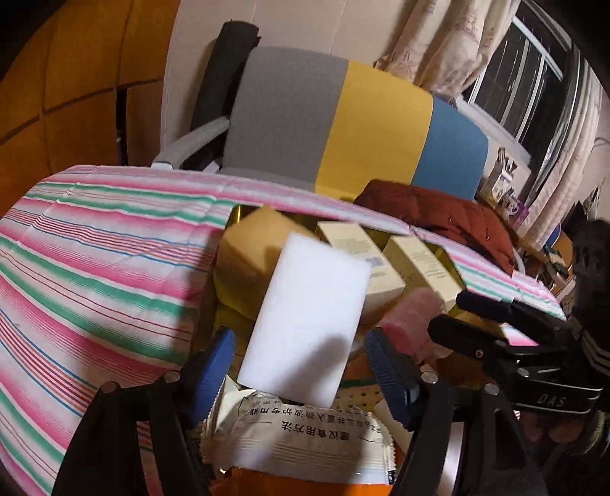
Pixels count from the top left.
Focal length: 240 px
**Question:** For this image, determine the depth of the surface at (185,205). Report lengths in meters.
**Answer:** 0.296 meters.

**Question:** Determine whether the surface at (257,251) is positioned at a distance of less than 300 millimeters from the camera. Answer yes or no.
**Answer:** Yes.

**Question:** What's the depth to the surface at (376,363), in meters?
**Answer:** 0.090 meters.

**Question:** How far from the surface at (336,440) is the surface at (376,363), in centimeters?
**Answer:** 4.1 centimeters.

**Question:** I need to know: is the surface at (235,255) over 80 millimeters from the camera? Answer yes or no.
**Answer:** Yes.

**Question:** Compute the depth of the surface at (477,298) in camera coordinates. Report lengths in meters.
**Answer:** 0.157 meters.

